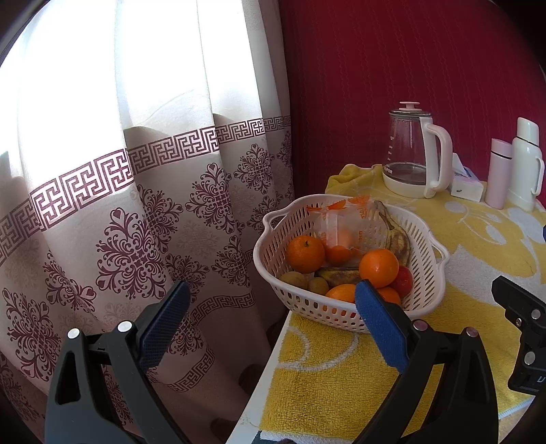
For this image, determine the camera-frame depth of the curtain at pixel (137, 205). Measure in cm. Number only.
24.1
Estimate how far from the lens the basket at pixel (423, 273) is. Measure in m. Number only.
0.158
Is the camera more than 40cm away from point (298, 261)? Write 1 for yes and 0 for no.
0
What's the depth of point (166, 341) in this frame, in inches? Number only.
2.9
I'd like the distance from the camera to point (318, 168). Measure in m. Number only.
0.929
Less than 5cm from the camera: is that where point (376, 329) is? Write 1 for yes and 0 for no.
0
